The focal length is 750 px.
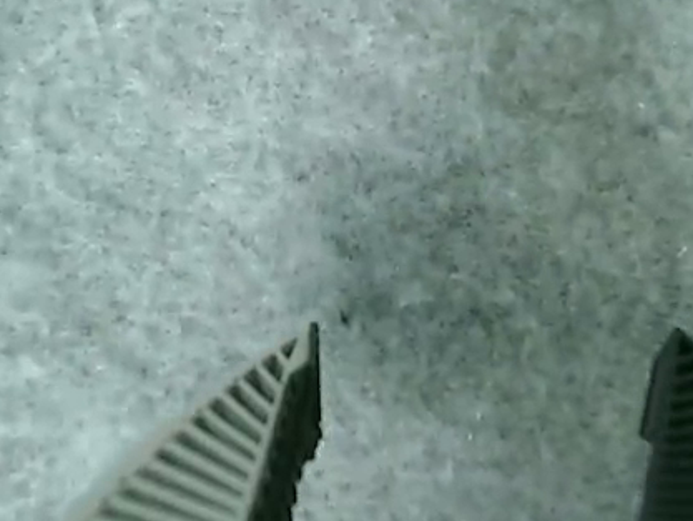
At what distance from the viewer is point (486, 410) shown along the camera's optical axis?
0.475 ft

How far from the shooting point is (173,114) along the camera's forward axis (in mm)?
136

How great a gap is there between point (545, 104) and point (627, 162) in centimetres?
1.8

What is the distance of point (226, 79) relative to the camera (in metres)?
0.134

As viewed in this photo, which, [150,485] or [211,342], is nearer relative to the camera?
[150,485]

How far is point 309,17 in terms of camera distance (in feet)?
0.432

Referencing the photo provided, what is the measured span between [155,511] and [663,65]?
0.357 ft

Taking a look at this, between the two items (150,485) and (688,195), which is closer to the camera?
(150,485)

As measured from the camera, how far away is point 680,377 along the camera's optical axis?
10.4 cm

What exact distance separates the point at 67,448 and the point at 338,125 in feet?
0.264

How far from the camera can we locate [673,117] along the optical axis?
0.132 meters

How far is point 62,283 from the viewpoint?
5.61 inches

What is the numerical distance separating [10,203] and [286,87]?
2.13 inches

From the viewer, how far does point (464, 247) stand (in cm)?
13.8

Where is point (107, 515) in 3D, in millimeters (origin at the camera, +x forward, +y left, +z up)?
(89, 27, -29)

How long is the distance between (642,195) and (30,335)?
11.6cm

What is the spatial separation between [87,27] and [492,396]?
10.0 cm

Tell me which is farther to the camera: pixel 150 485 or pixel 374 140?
pixel 374 140

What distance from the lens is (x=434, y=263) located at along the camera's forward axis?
0.139m

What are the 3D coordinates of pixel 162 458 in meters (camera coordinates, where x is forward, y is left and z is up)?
(0.097, 0.023, -0.025)

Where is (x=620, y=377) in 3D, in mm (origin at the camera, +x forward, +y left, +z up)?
(142, -52, -22)
